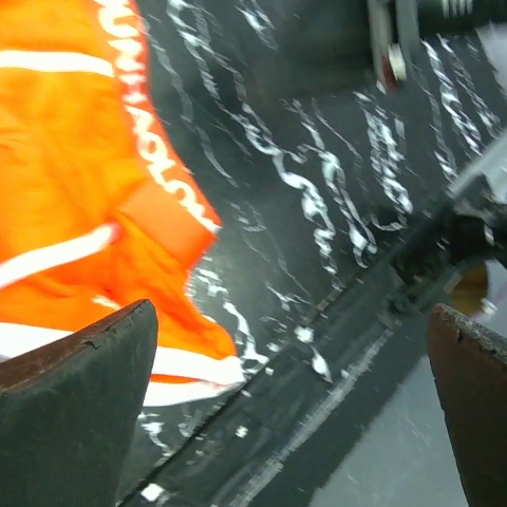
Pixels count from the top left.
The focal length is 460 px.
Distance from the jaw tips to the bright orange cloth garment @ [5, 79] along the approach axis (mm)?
156 mm

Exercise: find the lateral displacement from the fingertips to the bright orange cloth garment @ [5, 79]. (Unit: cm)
16.1 cm to the left

